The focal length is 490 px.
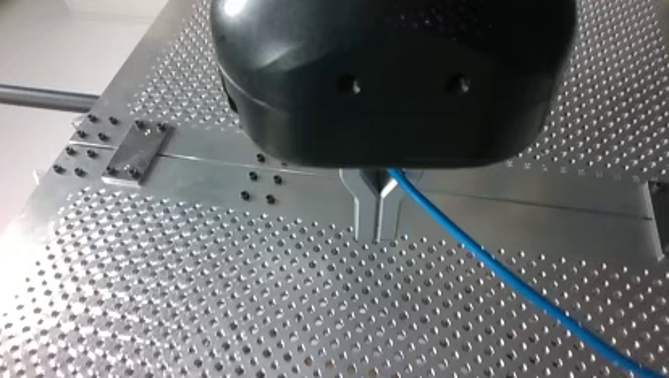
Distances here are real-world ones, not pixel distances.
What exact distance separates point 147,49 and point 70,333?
1.464ft

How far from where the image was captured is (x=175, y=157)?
0.613m

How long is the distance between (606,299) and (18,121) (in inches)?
72.10

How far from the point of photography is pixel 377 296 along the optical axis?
48.3cm

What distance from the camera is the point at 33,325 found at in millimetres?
484

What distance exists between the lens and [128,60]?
738 millimetres

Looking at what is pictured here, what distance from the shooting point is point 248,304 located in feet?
1.593

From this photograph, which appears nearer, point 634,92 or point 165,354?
point 165,354

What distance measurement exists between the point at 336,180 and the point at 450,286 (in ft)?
0.594

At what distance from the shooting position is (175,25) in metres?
0.789

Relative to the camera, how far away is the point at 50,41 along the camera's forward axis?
1.921 m

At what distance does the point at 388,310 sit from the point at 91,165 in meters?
0.405

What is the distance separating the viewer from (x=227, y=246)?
0.529 meters

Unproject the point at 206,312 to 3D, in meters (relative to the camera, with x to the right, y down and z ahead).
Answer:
(-0.127, 0.122, 0.485)

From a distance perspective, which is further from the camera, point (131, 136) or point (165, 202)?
point (131, 136)

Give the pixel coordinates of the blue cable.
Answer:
[509, 278]

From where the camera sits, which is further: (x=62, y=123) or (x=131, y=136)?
(x=62, y=123)

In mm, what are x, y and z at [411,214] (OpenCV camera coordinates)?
(85, 28, 544)
